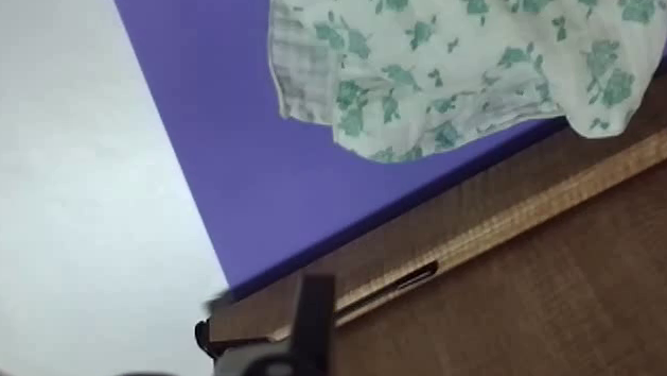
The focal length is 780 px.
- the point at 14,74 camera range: 0.36 m
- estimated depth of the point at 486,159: 0.37 m
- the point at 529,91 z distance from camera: 0.32 m
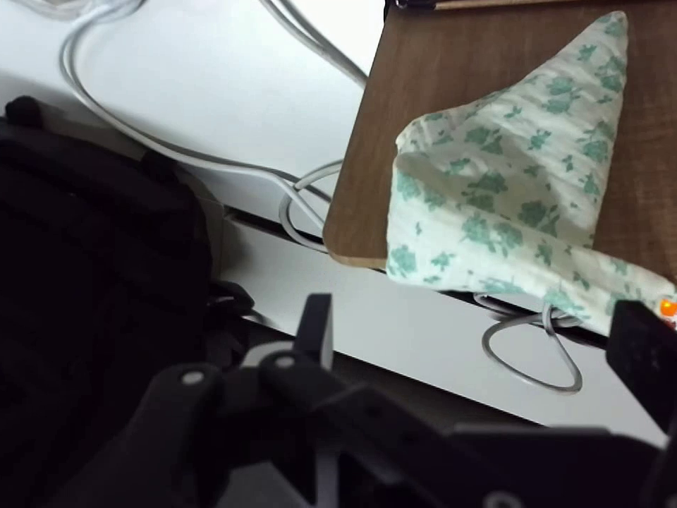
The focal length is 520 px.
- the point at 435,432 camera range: 0.09 m
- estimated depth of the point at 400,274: 0.26 m
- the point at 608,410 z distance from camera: 0.62 m
